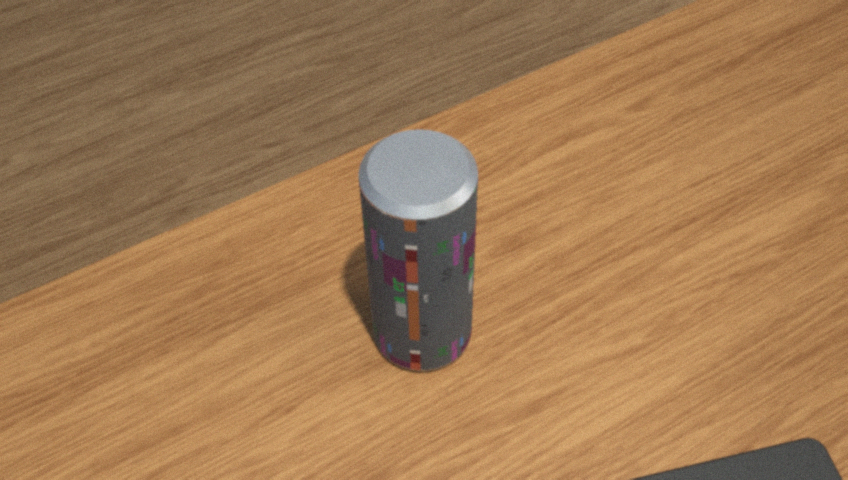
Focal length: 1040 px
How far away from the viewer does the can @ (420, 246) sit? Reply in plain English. Approximately 0.461 metres.
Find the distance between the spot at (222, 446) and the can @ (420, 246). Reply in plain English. Looks like 0.156 metres.
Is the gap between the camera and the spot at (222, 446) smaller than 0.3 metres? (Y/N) N.
